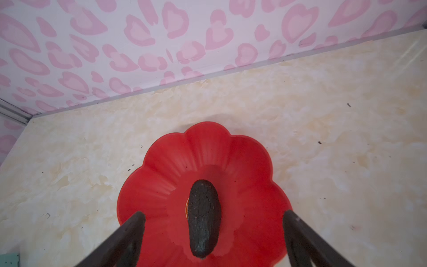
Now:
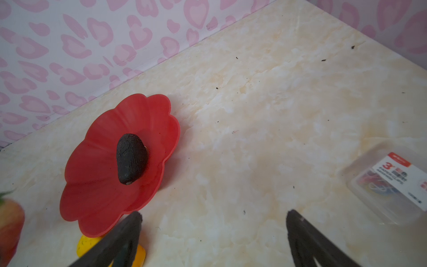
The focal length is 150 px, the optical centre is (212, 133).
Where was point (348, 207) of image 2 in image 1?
out of view
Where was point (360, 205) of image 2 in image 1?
out of view
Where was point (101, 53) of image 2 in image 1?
[165, 45]
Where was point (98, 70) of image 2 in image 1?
[155, 62]
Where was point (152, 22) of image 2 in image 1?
[240, 23]
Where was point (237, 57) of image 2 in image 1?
[349, 104]
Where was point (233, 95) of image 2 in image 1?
[348, 164]
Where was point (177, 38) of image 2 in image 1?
[259, 47]
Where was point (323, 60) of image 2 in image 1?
out of view
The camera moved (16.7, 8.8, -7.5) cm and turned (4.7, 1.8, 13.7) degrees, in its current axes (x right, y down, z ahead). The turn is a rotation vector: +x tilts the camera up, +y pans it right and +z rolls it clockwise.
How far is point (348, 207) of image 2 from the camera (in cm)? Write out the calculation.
Same point in image 1: out of view, so can't triangulate
Depth ~ 17.7 cm
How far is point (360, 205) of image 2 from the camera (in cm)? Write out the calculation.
Same point in image 1: out of view, so can't triangulate
Depth ~ 17.5 cm
